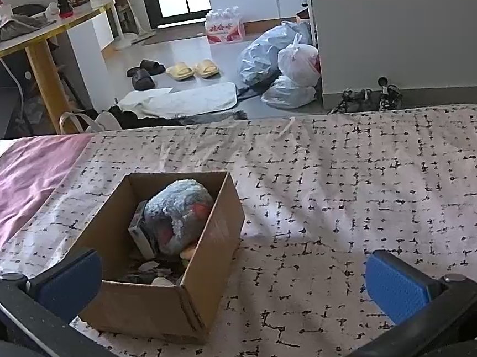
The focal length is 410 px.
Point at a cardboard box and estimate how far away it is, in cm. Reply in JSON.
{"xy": [182, 313], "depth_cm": 37.7}
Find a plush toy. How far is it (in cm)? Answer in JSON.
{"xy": [176, 216], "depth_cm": 48.6}
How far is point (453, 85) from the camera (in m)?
1.614
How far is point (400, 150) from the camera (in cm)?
65.0
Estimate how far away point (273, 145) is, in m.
0.755
